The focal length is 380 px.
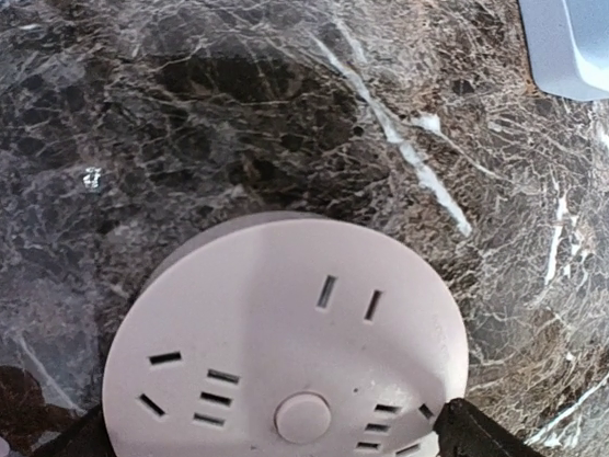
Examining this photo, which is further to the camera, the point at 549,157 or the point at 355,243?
the point at 549,157

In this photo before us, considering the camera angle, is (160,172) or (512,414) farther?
(512,414)

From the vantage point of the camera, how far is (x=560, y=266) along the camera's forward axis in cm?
14.4

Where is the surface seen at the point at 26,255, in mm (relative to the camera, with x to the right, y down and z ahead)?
(-84, 8, 93)

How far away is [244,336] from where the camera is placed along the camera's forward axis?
0.257 ft

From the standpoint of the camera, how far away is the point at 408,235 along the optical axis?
122 millimetres

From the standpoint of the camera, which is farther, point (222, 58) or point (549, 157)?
point (549, 157)

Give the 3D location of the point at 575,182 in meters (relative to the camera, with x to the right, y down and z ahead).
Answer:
(0.126, -0.021, 0.143)

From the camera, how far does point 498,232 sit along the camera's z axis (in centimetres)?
13.2

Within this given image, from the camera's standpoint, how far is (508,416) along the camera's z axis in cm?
14.5

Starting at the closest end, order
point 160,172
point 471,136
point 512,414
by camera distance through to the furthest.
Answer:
point 160,172 → point 471,136 → point 512,414

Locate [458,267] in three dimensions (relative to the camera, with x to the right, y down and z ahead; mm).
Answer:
(56, 14, 128)

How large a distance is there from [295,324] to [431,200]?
0.069 metres

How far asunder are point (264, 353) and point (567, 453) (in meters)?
0.227

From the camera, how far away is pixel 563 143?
139 millimetres

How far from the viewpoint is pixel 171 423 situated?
3.01 inches

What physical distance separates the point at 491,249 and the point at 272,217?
89 mm

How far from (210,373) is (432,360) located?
5.5 cm

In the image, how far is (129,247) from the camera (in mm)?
101

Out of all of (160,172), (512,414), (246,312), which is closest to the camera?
(246,312)

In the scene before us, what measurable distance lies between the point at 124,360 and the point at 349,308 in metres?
0.052

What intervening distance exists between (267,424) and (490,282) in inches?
3.89

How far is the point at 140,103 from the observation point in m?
0.098
